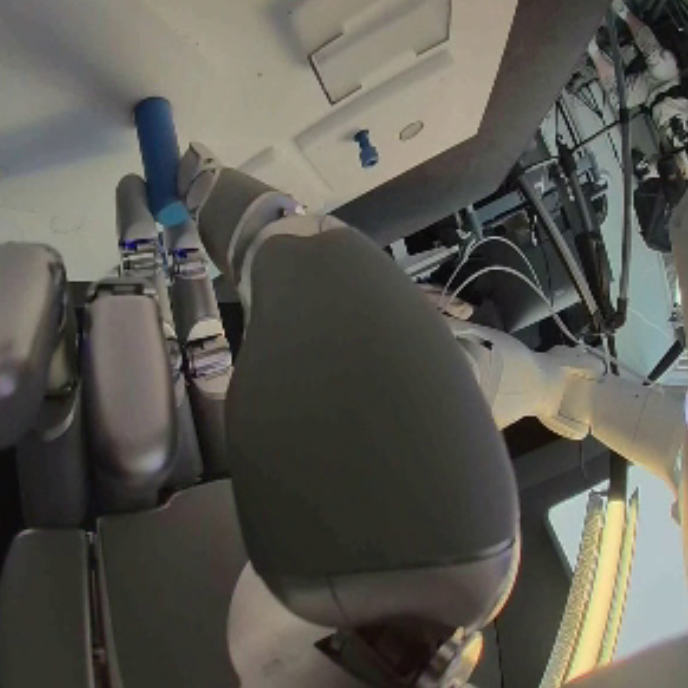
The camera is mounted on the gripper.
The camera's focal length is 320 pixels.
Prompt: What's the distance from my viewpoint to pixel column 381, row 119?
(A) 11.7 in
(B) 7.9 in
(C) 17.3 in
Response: B

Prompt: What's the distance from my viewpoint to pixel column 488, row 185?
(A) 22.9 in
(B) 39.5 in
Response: A

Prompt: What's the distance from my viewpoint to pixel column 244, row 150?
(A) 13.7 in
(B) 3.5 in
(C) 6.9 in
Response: C

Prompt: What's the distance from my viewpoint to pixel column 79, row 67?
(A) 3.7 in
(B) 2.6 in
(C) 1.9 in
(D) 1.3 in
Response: B

